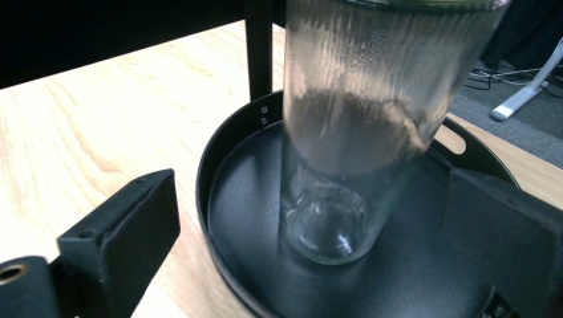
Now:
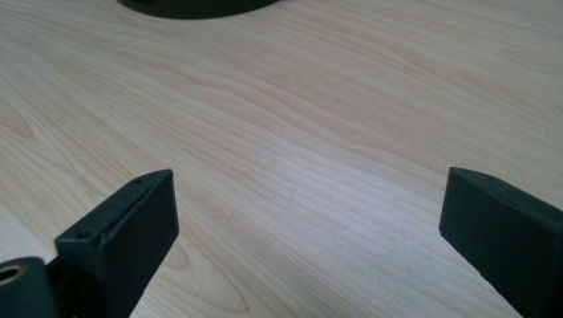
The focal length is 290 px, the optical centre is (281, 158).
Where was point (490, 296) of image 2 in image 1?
out of view
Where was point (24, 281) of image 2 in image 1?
on the gripper
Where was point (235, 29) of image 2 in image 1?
out of view
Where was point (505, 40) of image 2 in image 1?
out of view
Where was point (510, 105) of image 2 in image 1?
out of view
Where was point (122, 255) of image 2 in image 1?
on the gripper
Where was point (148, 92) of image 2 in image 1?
out of view
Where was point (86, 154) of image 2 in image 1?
out of view
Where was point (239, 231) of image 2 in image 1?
out of view
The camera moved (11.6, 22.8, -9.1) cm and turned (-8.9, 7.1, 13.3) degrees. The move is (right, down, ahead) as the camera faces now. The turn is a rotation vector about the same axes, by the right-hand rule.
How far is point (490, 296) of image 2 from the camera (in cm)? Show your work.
Same point in image 1: out of view, so can't triangulate
Estimated depth: about 14.4 cm
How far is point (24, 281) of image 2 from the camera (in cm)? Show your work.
Same point in image 1: it moves with the camera, so can't triangulate
Estimated depth: about 5.0 cm
